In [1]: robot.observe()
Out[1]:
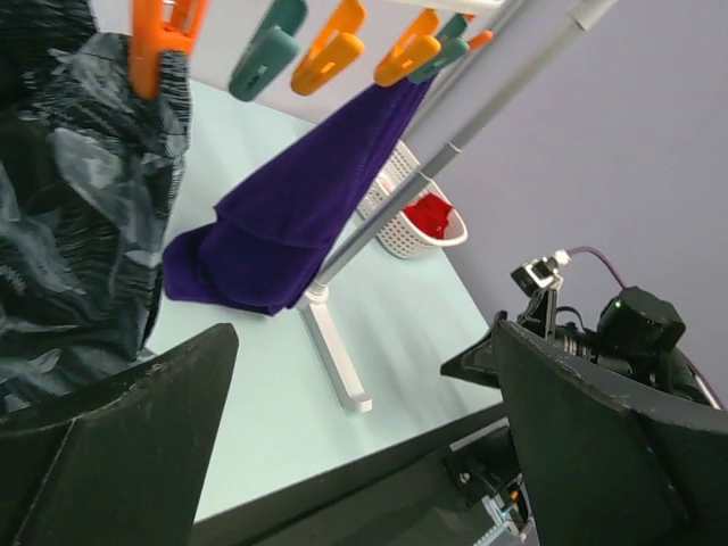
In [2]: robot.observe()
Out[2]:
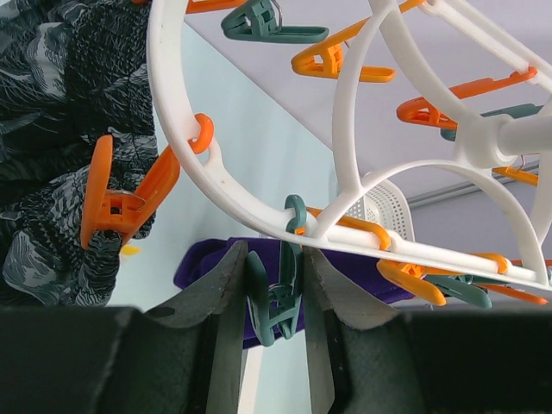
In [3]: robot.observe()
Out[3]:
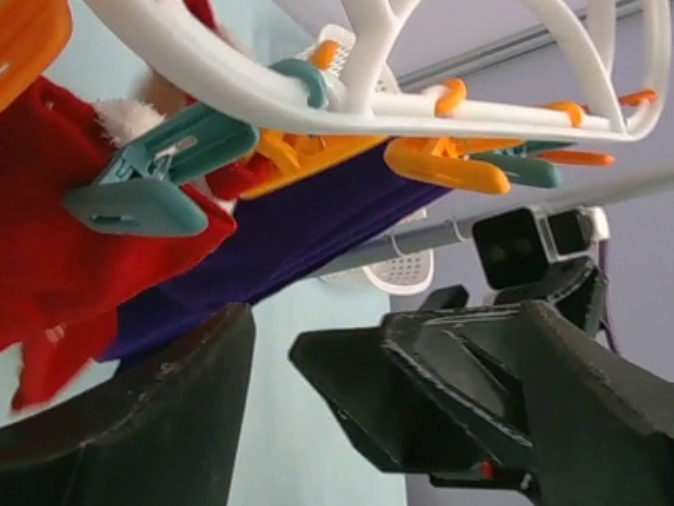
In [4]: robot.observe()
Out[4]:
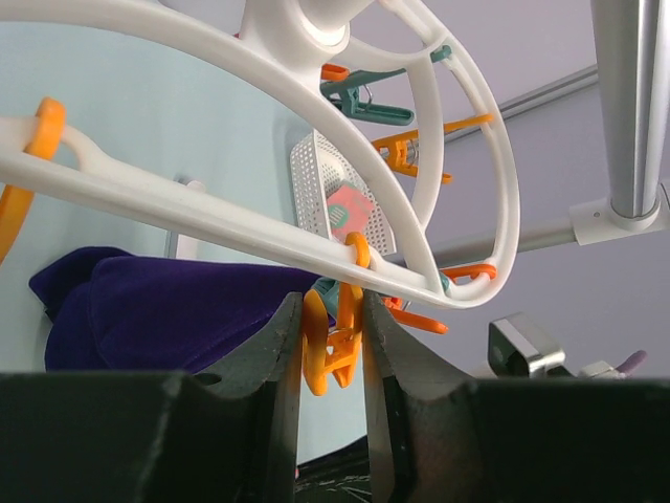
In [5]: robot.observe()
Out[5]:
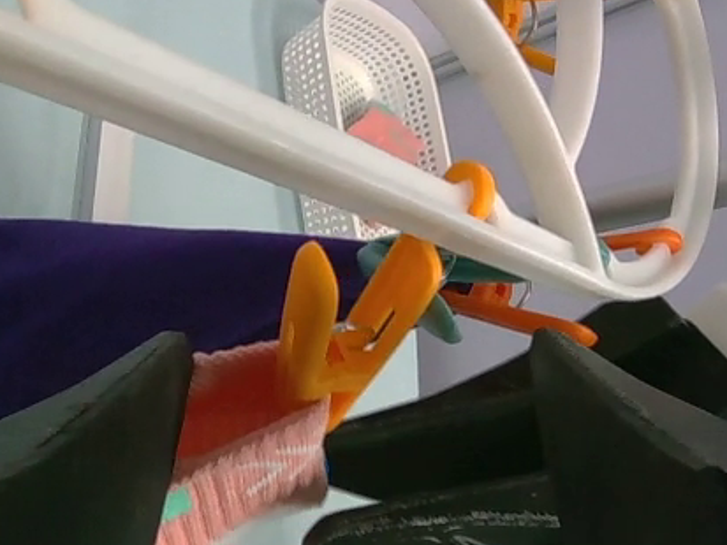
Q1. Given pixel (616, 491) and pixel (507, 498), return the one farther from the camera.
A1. Pixel (507, 498).

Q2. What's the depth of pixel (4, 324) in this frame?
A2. 0.272 meters.

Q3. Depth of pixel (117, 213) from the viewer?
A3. 0.509 meters.

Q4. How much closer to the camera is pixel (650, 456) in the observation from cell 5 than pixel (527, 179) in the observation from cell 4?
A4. 0.696 meters.

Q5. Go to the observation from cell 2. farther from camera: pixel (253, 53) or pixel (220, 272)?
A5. Pixel (253, 53).

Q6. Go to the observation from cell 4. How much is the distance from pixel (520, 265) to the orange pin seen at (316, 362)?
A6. 0.730 meters.

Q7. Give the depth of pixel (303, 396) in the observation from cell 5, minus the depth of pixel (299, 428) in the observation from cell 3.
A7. -0.583 meters.

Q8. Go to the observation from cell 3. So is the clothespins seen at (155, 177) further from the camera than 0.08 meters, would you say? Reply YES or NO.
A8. YES.

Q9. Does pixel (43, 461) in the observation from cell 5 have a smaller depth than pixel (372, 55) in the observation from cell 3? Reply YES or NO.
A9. YES.

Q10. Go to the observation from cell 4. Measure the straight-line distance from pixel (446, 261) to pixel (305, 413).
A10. 0.475 meters.

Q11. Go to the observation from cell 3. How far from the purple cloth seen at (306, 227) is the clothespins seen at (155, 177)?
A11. 0.186 meters.

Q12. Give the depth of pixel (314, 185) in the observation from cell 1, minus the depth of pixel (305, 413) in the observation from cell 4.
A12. -0.253 meters.

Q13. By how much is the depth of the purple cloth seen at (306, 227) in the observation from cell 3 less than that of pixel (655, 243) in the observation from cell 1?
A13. 0.498 meters.

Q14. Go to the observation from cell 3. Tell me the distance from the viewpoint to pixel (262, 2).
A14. 0.850 meters.

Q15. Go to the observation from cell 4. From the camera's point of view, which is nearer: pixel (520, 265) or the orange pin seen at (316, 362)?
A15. The orange pin seen at (316, 362).

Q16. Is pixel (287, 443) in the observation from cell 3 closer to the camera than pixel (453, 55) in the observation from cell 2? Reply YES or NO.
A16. NO.

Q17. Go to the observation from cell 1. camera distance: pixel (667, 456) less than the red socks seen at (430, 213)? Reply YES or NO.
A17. YES.

